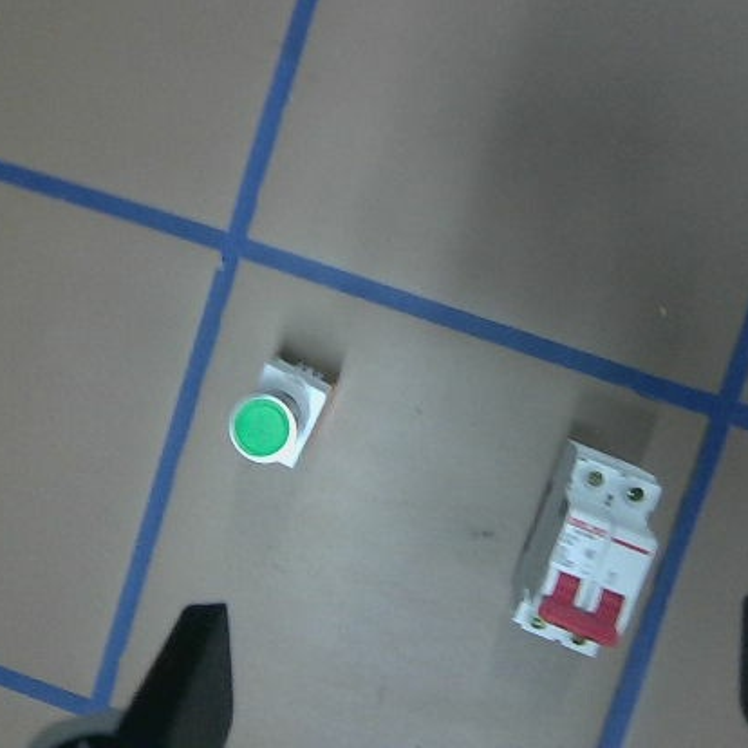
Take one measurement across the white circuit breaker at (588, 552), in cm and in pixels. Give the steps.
Real span ≈ 7.8 cm
Edges: (553, 643), (624, 463)
Span in pixels = √((624 - 553)² + (643 - 463)²) = 193 px
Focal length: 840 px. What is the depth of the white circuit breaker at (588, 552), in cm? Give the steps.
Distance from the camera = focal length · real span / span in pixels = 840 · 7.8 / 193 = 33.9 cm
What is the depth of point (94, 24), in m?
0.394
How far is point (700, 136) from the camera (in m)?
0.375
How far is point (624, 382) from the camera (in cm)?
38.3
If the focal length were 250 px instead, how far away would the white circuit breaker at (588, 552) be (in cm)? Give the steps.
Distance from the camera = focal length · real span / span in pixels = 250 · 7.8 / 193 = 10.1 cm
